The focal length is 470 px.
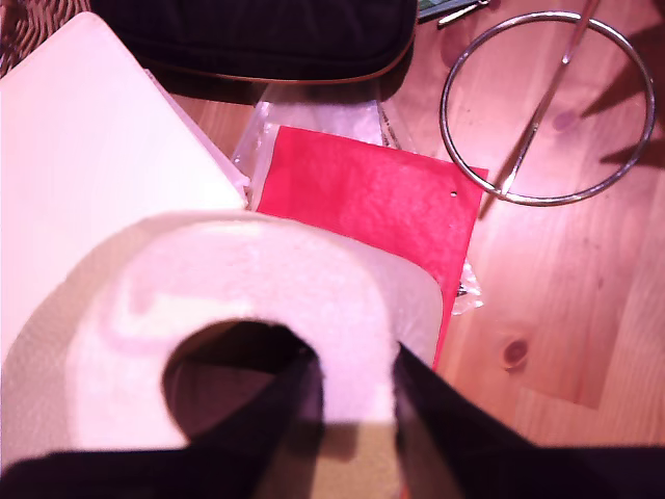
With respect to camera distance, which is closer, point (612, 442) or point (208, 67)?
point (612, 442)

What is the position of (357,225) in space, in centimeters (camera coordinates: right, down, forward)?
(1.3, -2.2, 33.8)

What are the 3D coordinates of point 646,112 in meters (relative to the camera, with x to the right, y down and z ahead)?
(0.202, -0.093, 0.310)

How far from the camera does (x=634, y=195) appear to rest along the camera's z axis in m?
0.306

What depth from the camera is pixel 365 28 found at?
0.302 metres

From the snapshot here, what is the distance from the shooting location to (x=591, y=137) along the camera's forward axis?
315mm

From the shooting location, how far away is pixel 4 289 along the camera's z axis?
30.7 centimetres

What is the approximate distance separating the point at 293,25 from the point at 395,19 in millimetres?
67

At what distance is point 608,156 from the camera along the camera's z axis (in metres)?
0.312

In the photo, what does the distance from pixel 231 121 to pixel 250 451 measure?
330 millimetres

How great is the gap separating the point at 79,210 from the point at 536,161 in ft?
0.986

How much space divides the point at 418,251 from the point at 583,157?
4.92 inches

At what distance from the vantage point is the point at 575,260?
30.8 cm

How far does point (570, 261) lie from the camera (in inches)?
12.16

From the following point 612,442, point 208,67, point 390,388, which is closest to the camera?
point 390,388

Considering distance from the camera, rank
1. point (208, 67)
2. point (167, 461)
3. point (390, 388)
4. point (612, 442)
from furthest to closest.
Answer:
point (208, 67)
point (612, 442)
point (390, 388)
point (167, 461)

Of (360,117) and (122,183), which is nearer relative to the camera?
(122,183)

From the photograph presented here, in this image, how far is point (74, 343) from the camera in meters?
0.131

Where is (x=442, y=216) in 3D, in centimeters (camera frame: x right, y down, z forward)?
(7.1, -2.7, 32.7)

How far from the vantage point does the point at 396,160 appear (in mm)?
337

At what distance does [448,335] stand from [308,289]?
0.728 ft

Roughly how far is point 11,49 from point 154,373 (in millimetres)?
274

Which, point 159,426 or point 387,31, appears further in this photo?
point 387,31
